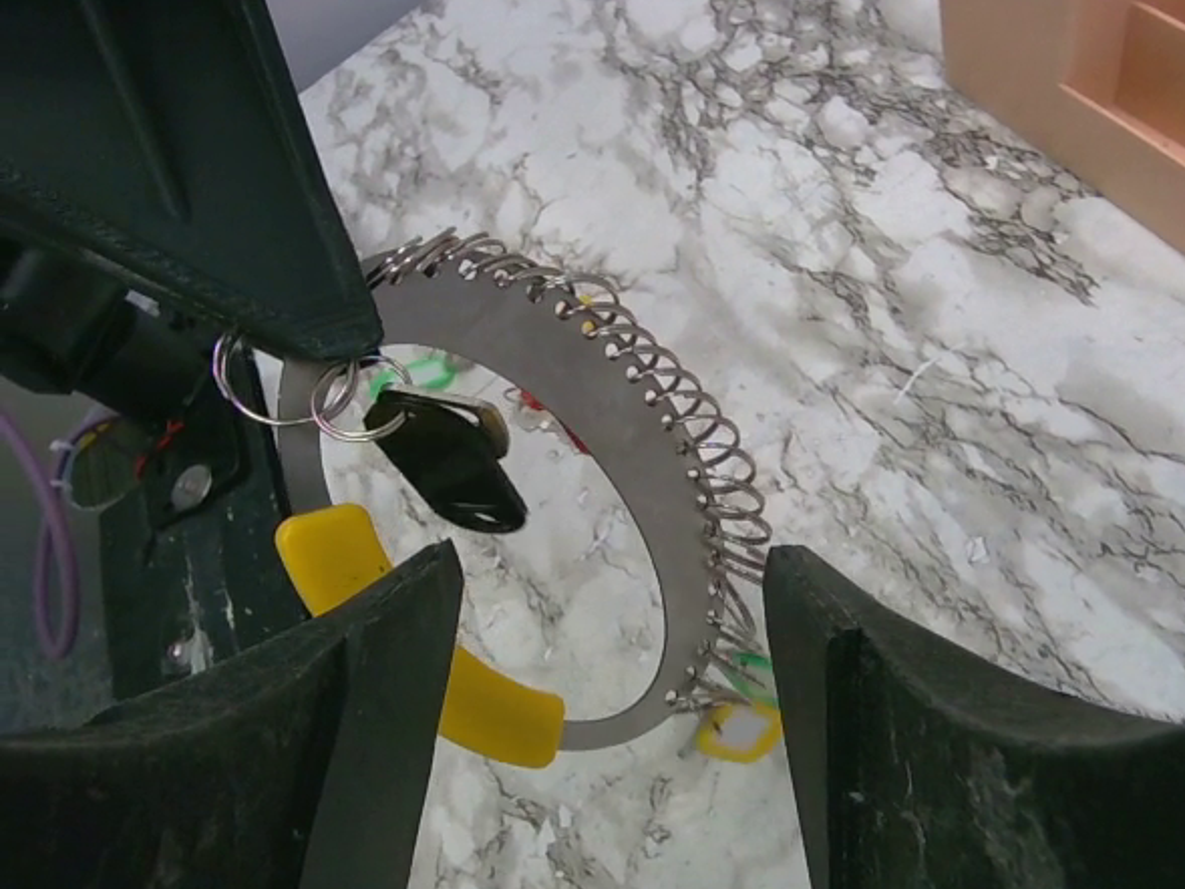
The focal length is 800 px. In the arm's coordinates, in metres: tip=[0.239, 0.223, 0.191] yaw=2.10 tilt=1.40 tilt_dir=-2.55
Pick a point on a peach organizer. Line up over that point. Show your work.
Peach organizer: pixel (1147, 79)
Spot straight below the gripper: (709, 648)
Offset right in the picture ≈ 0.179 m
Offset up in the picture ≈ 0.233 m
Picture right, in the arm's axes = (cos(yaw), sin(yaw)) = (cos(2.10), sin(2.10)) = (-0.505, 0.863)
Picture up, in the arm's axes = (-sin(yaw), cos(yaw)) = (-0.863, -0.505)
Move = offset right · picture right + offset up · picture up = 0.179 · (-0.505, 0.863) + 0.233 · (-0.863, -0.505) = (-0.291, 0.037) m
Target = tip + move = (0.239, 0.223) + (-0.291, 0.037) = (-0.052, 0.260) m
Length of the move = √((-0.291)² + 0.037²) = 0.293 m
Already lined up (within 0.02 m)? 0.293 ≥ 0.02, so no
